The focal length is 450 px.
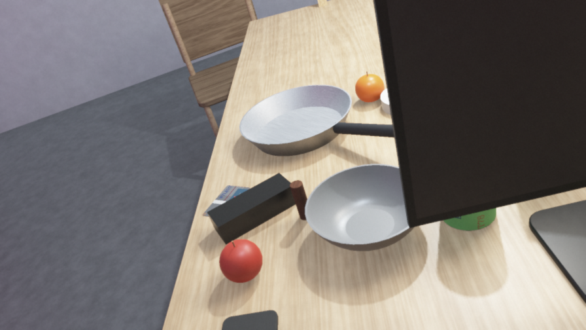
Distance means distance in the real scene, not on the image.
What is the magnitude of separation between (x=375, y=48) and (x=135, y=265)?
1344 millimetres

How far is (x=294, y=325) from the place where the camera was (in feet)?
1.85

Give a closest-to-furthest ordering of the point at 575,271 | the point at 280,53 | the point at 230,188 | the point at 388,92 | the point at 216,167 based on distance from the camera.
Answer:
the point at 388,92 < the point at 575,271 < the point at 230,188 < the point at 216,167 < the point at 280,53

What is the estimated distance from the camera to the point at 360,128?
807mm

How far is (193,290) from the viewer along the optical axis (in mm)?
660

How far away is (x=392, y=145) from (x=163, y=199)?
1685 millimetres

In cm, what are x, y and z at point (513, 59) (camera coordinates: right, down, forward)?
(19.0, -9.1, 39.2)

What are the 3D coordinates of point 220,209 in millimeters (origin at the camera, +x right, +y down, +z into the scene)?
(-119, 72, 742)

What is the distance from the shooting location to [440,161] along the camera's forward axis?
0.45 metres

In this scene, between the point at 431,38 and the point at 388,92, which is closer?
the point at 431,38

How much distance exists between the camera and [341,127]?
33.25 inches

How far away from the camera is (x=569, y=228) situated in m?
0.57

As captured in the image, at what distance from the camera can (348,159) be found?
0.83 m

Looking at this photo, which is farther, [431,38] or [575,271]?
[575,271]

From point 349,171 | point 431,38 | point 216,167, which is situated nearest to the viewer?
point 431,38

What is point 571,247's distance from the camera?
21.44 inches

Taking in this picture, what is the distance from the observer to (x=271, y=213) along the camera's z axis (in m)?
0.74

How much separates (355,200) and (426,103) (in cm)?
32.5

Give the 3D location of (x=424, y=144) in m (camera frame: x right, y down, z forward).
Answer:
(0.126, -0.020, 0.433)

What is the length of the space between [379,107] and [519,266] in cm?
48.4

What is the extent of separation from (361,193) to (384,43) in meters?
0.37

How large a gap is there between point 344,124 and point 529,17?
1.581 feet

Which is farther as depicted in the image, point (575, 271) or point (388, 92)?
point (575, 271)
